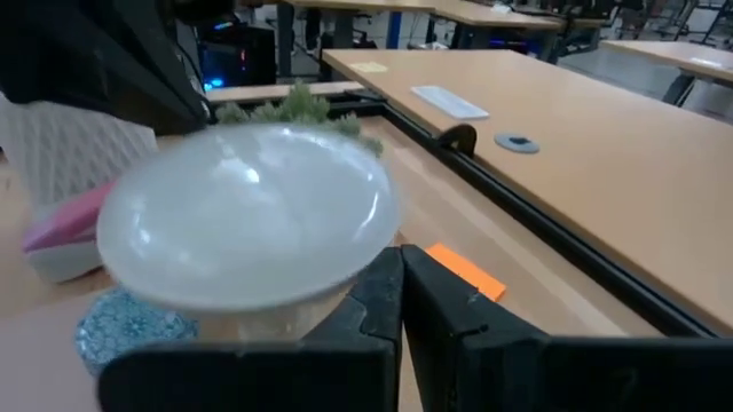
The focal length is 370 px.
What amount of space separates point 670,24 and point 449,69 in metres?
3.255

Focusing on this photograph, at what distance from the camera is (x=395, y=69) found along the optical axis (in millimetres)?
931

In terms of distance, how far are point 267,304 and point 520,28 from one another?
2.850m

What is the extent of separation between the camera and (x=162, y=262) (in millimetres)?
100

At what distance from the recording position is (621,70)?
245.6cm

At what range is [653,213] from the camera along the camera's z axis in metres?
0.474

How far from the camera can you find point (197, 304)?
9.2 cm

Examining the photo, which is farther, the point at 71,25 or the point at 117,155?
the point at 117,155

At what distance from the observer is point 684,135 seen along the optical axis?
2.428ft

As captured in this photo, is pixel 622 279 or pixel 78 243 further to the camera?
pixel 622 279

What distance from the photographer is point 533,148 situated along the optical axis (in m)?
0.602

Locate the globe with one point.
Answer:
(247, 229)

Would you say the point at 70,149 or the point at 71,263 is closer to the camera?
the point at 71,263

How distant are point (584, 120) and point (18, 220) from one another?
0.886 meters

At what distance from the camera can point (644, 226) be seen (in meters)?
0.446

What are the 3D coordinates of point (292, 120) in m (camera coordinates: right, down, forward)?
(-0.052, -0.058, 0.266)

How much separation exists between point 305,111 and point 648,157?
63.3 cm

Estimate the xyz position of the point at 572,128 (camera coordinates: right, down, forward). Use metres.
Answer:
(0.392, -0.139, 0.704)
